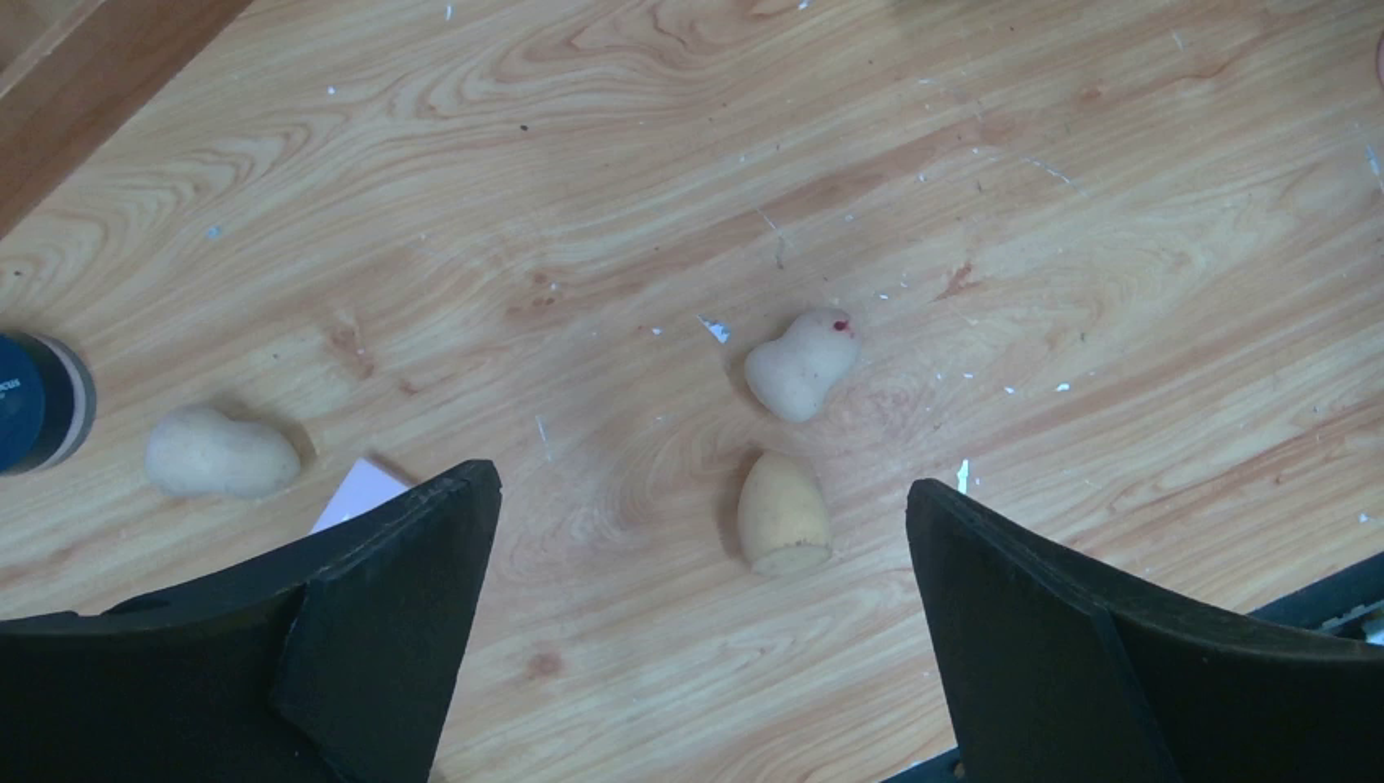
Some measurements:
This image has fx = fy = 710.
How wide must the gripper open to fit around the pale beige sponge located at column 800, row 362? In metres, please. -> 0.032 m.
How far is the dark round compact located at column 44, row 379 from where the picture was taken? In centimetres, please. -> 28.9 cm.
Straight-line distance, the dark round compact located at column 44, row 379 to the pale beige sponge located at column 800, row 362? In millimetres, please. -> 314 mm.
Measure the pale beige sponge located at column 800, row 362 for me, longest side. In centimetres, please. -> 4.9 cm.
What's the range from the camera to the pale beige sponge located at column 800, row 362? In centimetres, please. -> 29.3 cm.
